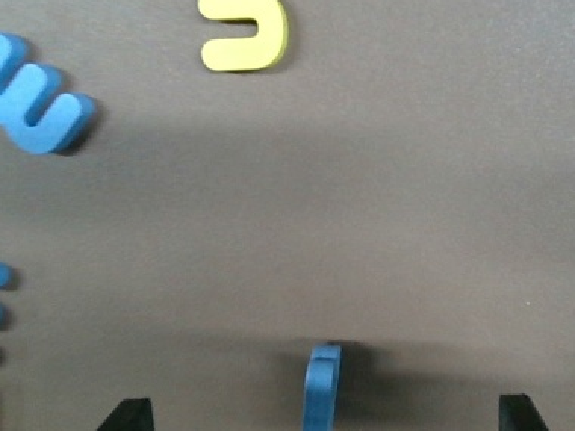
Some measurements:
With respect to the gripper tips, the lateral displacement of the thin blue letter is 0.002 m to the left.
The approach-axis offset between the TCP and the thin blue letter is 0.008 m.
